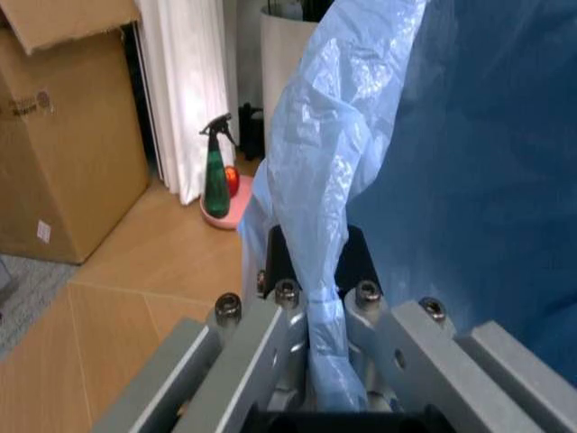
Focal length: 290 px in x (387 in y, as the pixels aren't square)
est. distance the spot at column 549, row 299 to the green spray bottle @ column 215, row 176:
73.9 cm
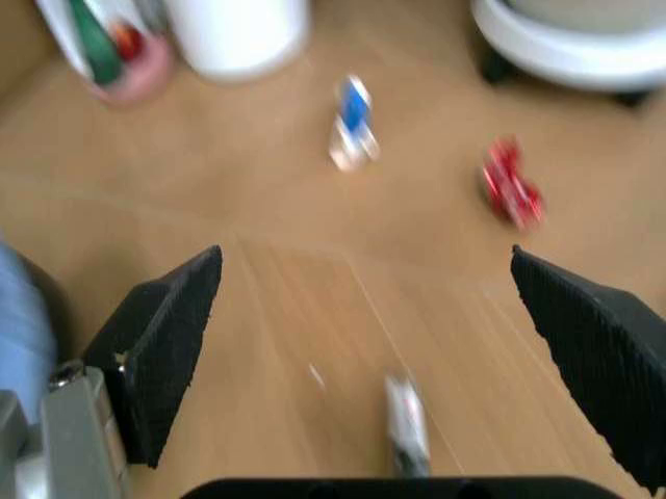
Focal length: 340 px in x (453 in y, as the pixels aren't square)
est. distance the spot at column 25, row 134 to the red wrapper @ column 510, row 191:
110.7 cm
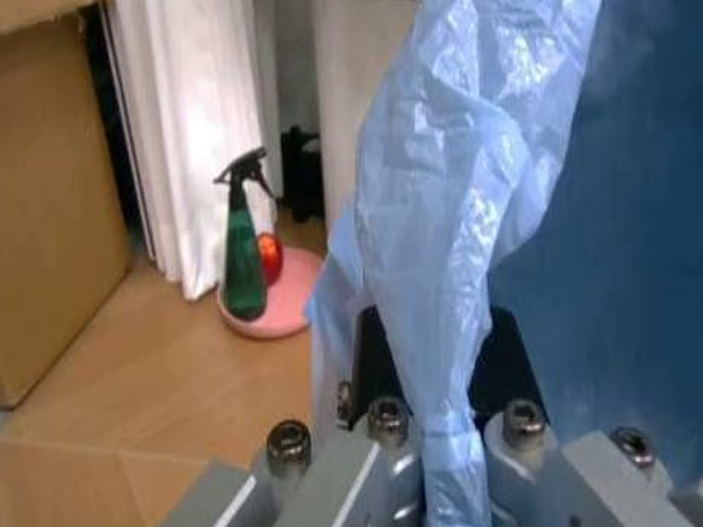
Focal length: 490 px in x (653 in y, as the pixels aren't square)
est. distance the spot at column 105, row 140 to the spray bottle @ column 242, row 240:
29.9 cm
